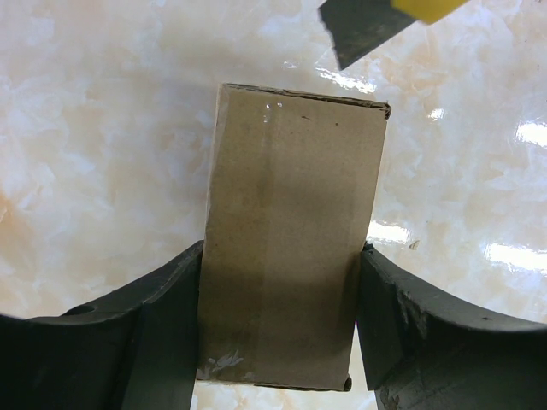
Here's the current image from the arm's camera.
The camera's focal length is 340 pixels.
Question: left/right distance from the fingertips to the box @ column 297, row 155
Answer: right by 0.2 in

